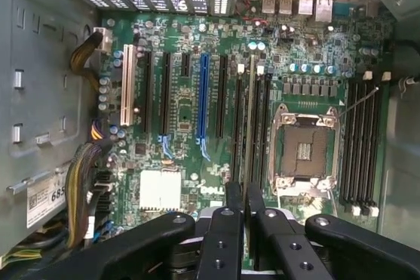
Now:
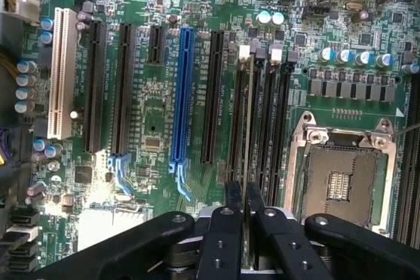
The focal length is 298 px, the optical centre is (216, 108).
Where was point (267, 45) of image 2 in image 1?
[255, 62]
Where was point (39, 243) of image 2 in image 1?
[113, 193]
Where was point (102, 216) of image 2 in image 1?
[154, 175]
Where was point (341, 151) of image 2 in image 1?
[304, 128]
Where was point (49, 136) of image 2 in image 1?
[121, 124]
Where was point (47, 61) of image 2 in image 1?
[116, 77]
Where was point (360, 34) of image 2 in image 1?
[314, 53]
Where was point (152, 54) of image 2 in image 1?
[183, 71]
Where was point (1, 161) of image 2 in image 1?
[100, 138]
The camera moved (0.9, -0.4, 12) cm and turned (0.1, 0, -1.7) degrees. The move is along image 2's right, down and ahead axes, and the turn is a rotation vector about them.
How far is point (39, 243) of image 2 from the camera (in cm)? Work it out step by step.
Same point in image 1: (113, 193)
Lens distortion: small
Corrected for the turn = (113, 193) rotated by (-0.1, 0, 1.7) degrees = (110, 190)
Parallax in x = 110 - 39 = 71 px
Pixels from centre = 110 - 216 = -106 px
Depth = (focal length × move right - pixels from centre × move ahead) / parallax = (298 × 0.9 - (-106) × 12) / 71 = (268.2 - (-1272)) / 71 = 1540.2 / 71 = 21.7 cm
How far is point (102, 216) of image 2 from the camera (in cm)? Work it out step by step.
Same point in image 1: (154, 175)
Lens distortion: small
Corrected for the turn = (154, 175) rotated by (-0.1, 0, 1.7) degrees = (152, 174)
Parallax in x = 152 - 102 = 50 px
Pixels from centre = 152 - 216 = -64 px
Depth = (focal length × move right - pixels from centre × move ahead) / parallax = (298 × 0.9 - (-64) × 12) / 50 = (268.2 - (-768)) / 50 = 1036.2 / 50 = 20.7 cm
